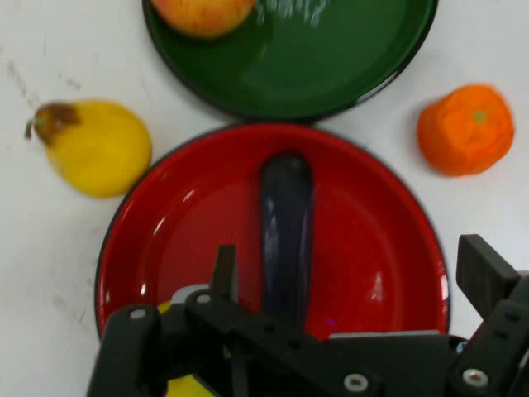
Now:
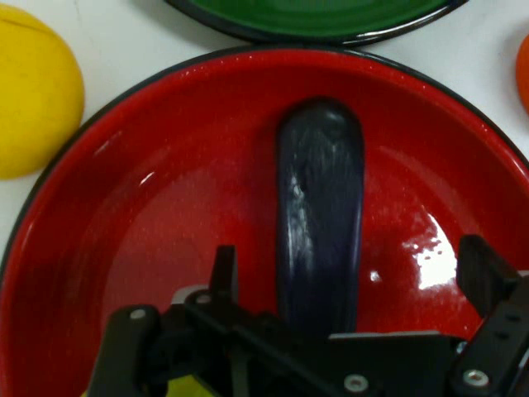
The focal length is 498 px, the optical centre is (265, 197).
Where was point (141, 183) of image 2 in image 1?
[180, 204]
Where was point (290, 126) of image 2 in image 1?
[268, 169]
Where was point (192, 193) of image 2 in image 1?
[211, 210]
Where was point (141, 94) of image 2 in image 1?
[181, 151]
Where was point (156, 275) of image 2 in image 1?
[188, 262]
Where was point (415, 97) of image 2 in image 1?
[341, 152]
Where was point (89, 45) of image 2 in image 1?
[152, 121]
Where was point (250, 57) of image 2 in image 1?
[245, 130]
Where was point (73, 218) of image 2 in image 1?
[139, 224]
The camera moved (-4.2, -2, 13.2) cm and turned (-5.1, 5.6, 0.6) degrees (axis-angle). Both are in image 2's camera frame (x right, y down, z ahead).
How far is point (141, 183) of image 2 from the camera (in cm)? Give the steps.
In image 1: (180, 204)
Lens distortion: small
Corrected for the turn = (180, 204) rotated by (5.1, -5.6, -0.6) degrees = (128, 160)
Shift in y = 160 - 183 = -23 px
Pixels from centre = 160 - 197 = -37 px
Depth = (focal length × move down - pixels from centre × move ahead) / shift = (498 × (-2) - (-37) × 13.2) / (-23) = (-996 - (-488.4)) / (-23) = -507.6 / (-23) = 22.1 cm
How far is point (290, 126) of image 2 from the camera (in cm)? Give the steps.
In image 1: (268, 169)
Lens distortion: small
Corrected for the turn = (268, 169) rotated by (5.1, -5.6, -0.6) degrees = (218, 124)
Shift in x = 218 - 290 = -72 px
Pixels from centre = 218 - 265 = -47 px
Depth = (focal length × move right - pixels from centre × move ahead) / shift = (498 × (-4.2) - (-47) × 13.2) / (-72) = (-2091.6 - (-620.4)) / (-72) = -1471.2 / (-72) = 20.4 cm
